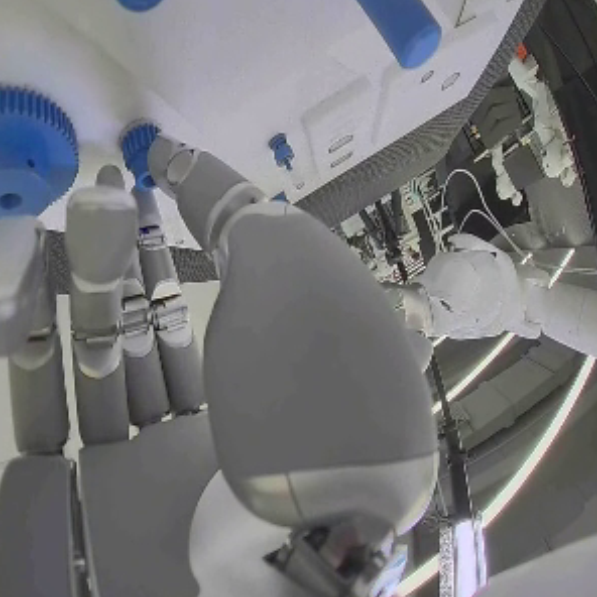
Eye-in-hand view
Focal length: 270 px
Tell me how far into the scene point (136, 105) sits, measured from the camera. Approx. 9.1 centimetres
How far is the small blue gear @ (142, 142) from me, looking through this camera? (Use "N/A" if it's out of view.) Approx. 10.0 centimetres
Which is nearest the camera out of point (303, 176) and point (418, 95)? Point (418, 95)
Any large blue gear in view? (yes/no) Yes
